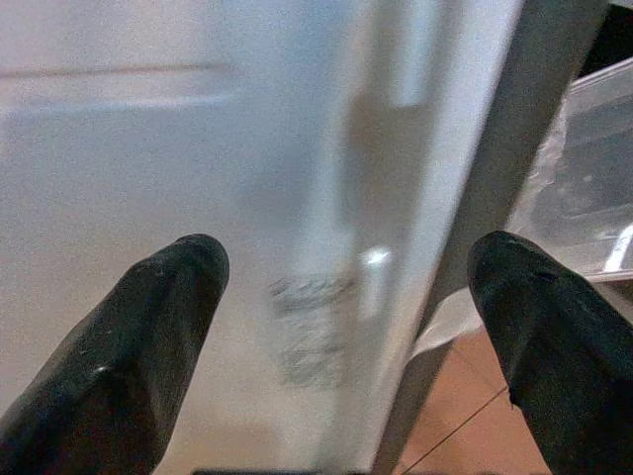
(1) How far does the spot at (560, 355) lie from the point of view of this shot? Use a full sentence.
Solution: The z-distance from the camera to the spot at (560, 355) is 2.6 in.
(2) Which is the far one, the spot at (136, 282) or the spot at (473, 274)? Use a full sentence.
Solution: Between the spot at (473, 274) and the spot at (136, 282), the one that lies farther from the camera is the spot at (473, 274).
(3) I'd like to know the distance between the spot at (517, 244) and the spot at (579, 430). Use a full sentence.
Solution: A straight line from the spot at (517, 244) to the spot at (579, 430) would be 1.6 in long.
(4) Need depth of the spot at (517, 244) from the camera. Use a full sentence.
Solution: The spot at (517, 244) appears at a camera distance of 3.6 in.
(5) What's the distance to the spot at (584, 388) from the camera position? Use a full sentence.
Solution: From the lens, the spot at (584, 388) is about 2.4 in away.
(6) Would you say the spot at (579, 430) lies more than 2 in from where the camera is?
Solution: Yes
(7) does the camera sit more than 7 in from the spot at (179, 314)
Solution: No
